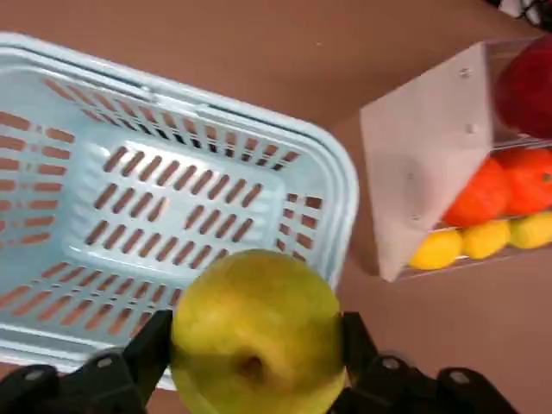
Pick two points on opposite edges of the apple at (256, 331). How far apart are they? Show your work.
True span ≈ 6.8 cm
Edges: (172, 331), (340, 331)
Span in pixels = 340 − 172 = 168 px
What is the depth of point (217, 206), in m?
0.434
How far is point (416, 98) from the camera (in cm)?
30.3
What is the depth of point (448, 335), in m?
0.515
